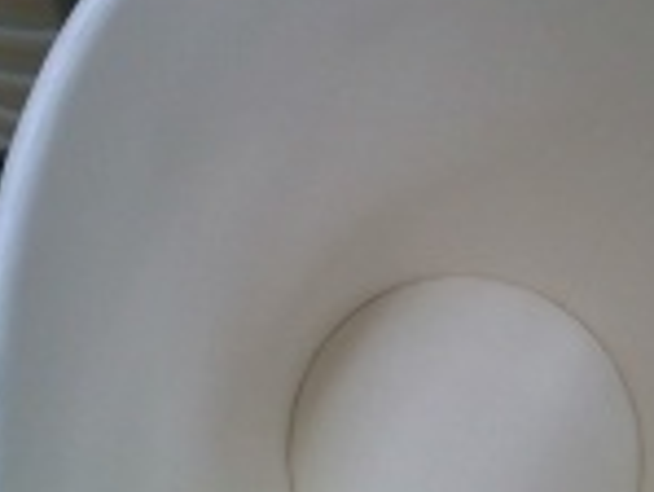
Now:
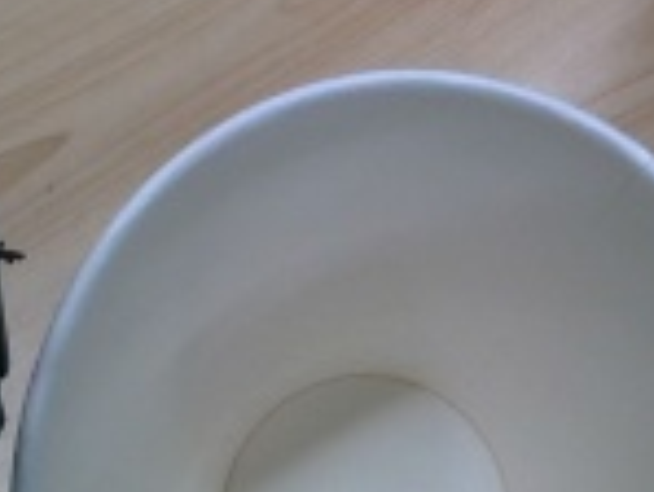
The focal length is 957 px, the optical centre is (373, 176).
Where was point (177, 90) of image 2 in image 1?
out of view
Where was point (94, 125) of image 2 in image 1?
out of view
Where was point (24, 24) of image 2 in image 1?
out of view
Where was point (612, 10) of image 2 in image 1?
out of view
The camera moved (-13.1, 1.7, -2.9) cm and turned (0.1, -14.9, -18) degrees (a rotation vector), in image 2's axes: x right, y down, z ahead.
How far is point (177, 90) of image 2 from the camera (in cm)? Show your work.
In image 1: out of view, so can't triangulate
Depth by eye ≈ 23.6 cm
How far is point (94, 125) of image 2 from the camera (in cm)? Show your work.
In image 1: out of view, so can't triangulate
Depth by eye ≈ 23.1 cm
